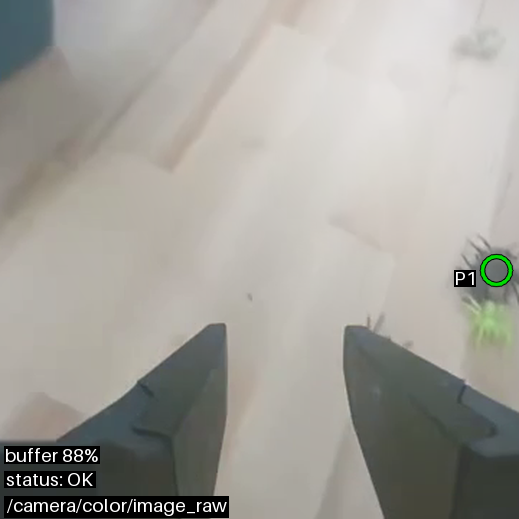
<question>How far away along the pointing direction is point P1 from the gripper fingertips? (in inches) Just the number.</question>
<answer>5.6</answer>
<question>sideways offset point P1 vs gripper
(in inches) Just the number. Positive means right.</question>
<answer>5.0</answer>
